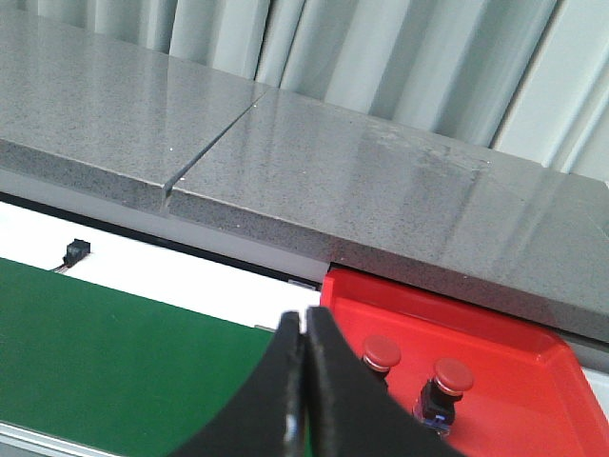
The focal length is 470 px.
1. how far sideways is the red button at (453, 373) from the tool tip
Give it in mm.
Right: 134 millimetres.
2. What's the image-vertical offset of the red button at (453, 373) from the gripper's line in the wrist camera in mm?
Down: 214 millimetres.
3. How far forward along the gripper's pointing direction does the red button at (453, 373) sit relative to the gripper's fingertips in mm?
Approx. 257 millimetres.
